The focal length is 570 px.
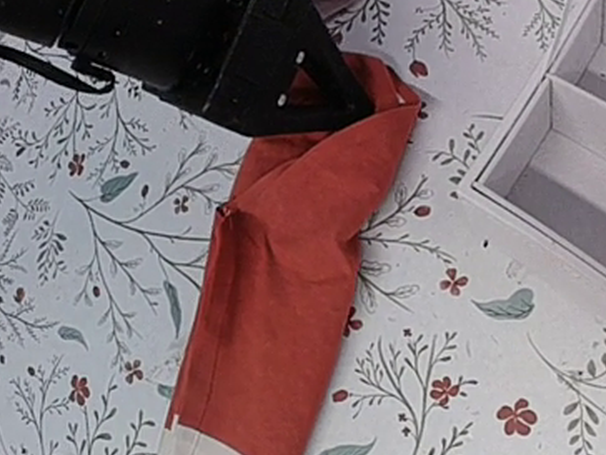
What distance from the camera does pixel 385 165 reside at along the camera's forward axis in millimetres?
273

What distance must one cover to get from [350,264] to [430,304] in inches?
1.65

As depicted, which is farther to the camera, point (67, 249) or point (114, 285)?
point (67, 249)

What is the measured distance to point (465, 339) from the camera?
0.247 metres

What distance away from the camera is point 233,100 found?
211mm

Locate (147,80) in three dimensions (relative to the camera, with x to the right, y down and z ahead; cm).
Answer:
(-6.4, -6.2, 22.7)

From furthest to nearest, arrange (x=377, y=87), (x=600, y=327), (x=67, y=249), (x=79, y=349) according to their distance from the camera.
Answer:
(x=67, y=249) → (x=79, y=349) → (x=377, y=87) → (x=600, y=327)

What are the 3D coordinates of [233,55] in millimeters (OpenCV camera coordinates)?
(-24, -64, 203)

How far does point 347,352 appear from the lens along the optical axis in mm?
267

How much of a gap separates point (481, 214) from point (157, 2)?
0.151 metres

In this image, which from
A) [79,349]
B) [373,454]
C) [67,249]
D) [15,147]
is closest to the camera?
[373,454]

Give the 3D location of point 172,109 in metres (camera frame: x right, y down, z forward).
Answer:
(-0.085, -0.080, 0.365)

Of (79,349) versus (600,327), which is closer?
(600,327)

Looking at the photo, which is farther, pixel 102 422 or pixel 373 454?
pixel 102 422

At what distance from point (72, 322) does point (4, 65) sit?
299 mm

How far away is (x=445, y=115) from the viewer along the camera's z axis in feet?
0.934

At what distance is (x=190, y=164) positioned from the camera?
34.3cm

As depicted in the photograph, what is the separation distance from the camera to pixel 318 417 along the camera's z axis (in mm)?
262

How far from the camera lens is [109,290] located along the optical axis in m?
0.340

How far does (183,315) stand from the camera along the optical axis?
1.019 ft

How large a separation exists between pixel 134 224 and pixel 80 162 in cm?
8.1

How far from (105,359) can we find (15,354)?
91mm

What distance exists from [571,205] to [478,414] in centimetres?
10.2
